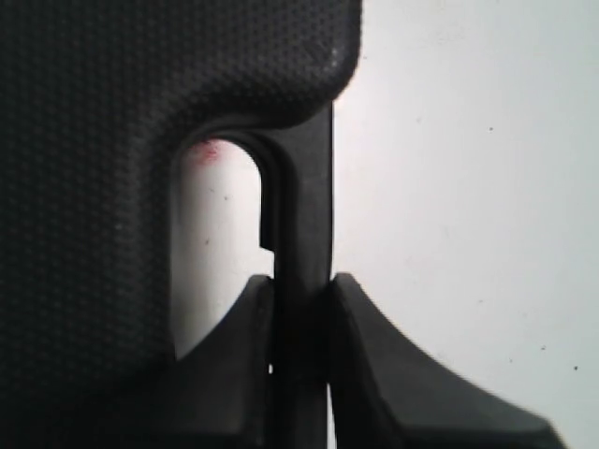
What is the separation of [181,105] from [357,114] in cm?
11.3

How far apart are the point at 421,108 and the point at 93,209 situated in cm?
15.3

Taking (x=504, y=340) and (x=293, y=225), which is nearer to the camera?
(x=293, y=225)

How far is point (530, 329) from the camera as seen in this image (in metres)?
0.236

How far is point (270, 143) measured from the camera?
105 millimetres

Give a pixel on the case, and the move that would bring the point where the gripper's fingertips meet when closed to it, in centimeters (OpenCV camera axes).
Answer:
[94, 140], offset (-3.5, -4.2, -4.3)

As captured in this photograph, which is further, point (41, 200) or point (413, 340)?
point (413, 340)

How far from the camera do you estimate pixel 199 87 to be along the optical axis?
0.079 metres

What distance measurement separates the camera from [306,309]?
0.350 feet

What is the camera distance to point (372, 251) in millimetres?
189

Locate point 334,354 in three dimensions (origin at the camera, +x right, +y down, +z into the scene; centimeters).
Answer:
(0.8, 3.3, 9.9)

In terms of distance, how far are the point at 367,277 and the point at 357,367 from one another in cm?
11.5

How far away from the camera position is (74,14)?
7.4 centimetres

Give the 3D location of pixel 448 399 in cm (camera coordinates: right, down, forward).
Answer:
(2.1, 2.7, 6.3)

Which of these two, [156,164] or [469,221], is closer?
[156,164]

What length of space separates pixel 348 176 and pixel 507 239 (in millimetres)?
97

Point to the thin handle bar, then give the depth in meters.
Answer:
(304, 207), 0.106 meters

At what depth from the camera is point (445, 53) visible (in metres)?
0.200

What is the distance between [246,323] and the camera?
8.9cm
